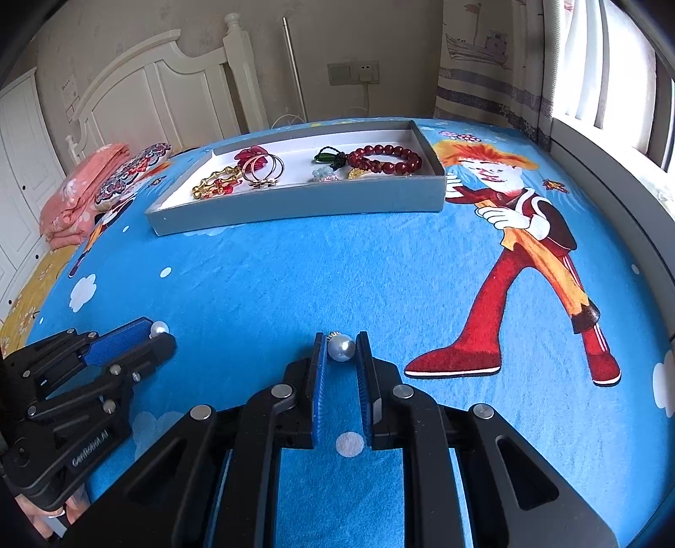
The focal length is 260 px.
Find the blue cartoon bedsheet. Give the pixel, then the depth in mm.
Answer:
(380, 274), 160 mm

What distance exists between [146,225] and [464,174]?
38.3 centimetres

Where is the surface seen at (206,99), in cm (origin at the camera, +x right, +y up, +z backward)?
(-52.4, 70.8, -74.6)

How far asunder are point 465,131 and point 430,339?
0.37 meters

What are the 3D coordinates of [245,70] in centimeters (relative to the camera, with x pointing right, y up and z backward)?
(-32.7, 72.4, -64.3)

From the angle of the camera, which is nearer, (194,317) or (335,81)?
(194,317)

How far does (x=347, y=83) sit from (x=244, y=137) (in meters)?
0.55

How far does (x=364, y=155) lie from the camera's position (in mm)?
267

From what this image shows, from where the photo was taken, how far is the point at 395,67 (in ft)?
2.12

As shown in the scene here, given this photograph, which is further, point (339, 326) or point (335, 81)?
point (335, 81)

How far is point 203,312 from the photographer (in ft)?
0.52

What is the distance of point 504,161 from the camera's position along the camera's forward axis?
25.3 cm

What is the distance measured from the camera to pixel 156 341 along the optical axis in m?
0.13

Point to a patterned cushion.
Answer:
(122, 173)

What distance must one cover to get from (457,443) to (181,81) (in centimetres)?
123.5

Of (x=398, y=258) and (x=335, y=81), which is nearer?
(x=398, y=258)

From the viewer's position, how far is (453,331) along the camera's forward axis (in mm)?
128

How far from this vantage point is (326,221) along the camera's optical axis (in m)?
0.20

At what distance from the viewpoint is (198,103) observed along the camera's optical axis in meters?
0.75
